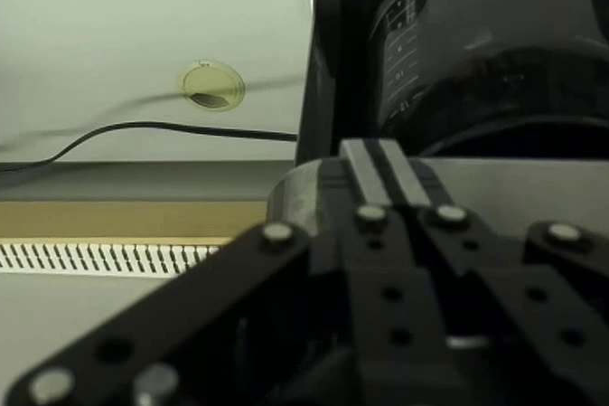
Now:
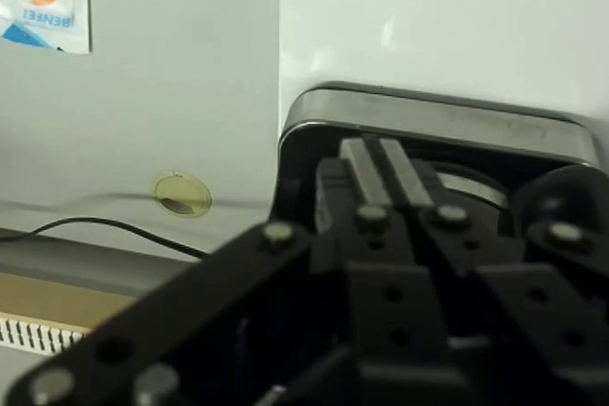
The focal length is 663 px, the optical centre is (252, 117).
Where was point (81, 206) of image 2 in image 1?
[109, 119]
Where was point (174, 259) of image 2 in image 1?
[213, 160]
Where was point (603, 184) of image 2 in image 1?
out of view
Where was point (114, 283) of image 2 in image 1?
[154, 195]
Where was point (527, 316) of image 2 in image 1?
on the gripper
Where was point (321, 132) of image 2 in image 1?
out of view
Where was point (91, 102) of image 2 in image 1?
[97, 0]
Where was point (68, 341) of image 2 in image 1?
[121, 255]
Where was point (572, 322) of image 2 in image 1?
on the gripper
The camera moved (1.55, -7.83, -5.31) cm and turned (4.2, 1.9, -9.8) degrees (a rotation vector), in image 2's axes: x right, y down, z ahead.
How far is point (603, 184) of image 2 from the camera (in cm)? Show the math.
In image 1: out of view, so can't triangulate
Depth by eye ≈ 34.5 cm
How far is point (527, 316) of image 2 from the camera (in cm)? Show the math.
In image 1: it moves with the camera, so can't triangulate
Depth by eye ≈ 9.4 cm
